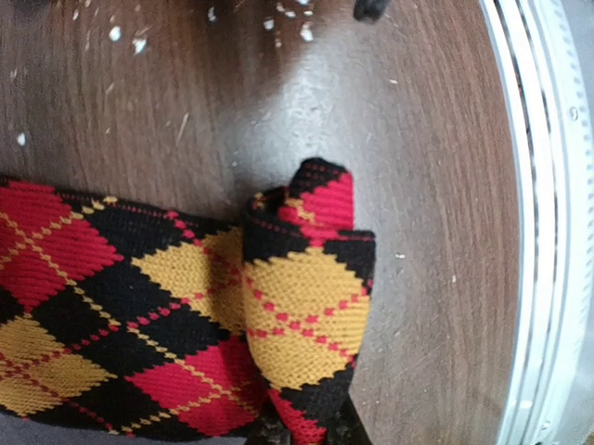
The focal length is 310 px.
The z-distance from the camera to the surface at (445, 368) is 13.1 centimeters.
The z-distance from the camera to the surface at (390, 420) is 12.3 centimeters.
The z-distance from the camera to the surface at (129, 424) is 7.6 centimeters.
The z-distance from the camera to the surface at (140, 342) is 7.7 centimeters.
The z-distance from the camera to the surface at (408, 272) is 11.4 centimeters.
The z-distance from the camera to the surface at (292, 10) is 8.7 centimeters.
